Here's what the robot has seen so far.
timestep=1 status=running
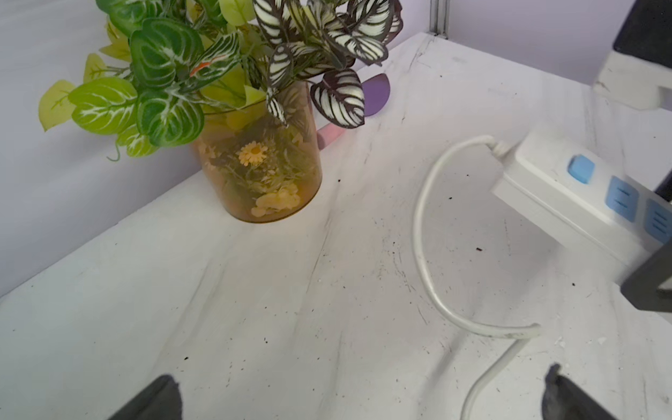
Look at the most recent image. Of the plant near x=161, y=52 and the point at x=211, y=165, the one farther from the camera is the point at x=211, y=165.
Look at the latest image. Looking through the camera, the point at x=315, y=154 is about 47 cm away.
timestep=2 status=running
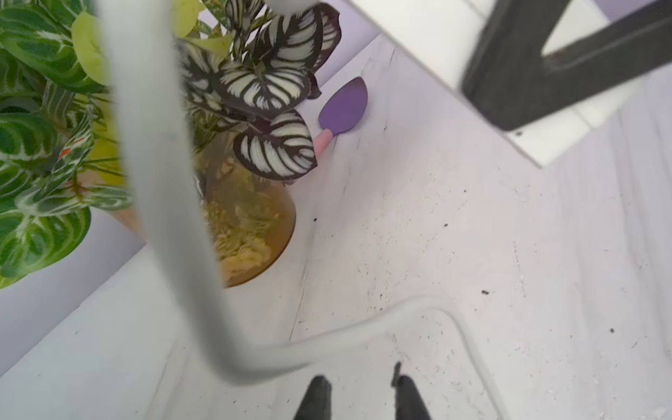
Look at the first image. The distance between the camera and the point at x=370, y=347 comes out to 36 cm.
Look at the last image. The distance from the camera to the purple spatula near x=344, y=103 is 54 cm.
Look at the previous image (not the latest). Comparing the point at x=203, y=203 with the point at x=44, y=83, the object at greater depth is the point at x=203, y=203.
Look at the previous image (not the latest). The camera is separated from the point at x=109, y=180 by 51 cm.
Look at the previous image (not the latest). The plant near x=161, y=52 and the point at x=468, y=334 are 34 cm apart.
